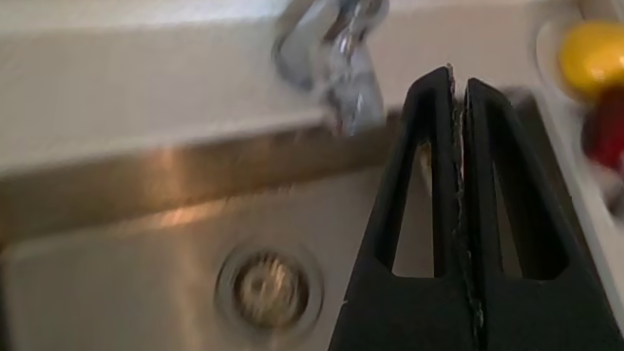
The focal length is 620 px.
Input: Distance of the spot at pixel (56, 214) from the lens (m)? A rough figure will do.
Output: 0.55
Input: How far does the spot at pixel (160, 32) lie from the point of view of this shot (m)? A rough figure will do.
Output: 0.49
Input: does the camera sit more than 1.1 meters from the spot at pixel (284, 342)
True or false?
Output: false
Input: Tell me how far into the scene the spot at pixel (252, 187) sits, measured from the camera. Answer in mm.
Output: 676
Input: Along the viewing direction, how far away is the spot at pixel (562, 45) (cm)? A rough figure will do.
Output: 64
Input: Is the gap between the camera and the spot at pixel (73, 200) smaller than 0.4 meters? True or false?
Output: false
